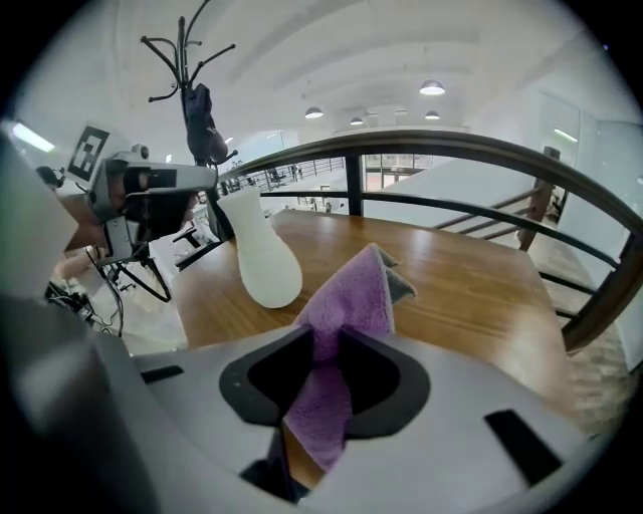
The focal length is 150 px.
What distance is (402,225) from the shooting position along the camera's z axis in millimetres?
457

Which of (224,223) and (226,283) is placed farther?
(224,223)

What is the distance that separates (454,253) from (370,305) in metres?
0.36

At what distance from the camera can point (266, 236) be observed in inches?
8.09

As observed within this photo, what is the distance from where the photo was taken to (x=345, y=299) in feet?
0.35

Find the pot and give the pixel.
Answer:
[264,256]

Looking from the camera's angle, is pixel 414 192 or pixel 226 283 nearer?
pixel 226 283

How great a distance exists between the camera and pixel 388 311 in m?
0.10

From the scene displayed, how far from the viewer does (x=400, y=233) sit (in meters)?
0.42

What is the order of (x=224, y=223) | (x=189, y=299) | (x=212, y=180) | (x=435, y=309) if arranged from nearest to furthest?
(x=212, y=180) → (x=435, y=309) → (x=189, y=299) → (x=224, y=223)

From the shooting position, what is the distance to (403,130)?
1.219 feet

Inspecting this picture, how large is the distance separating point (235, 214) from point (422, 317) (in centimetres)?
31.1

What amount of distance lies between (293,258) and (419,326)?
0.753 feet

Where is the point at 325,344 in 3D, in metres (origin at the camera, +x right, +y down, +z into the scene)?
(0.000, 0.066, 0.099)

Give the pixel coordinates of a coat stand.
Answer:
[189, 79]

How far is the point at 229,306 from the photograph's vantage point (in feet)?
0.92

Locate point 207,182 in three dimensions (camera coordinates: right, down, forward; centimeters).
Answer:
(-13.2, -8.0, 13.5)

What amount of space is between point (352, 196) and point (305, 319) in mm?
598

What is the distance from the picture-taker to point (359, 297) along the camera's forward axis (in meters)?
0.11
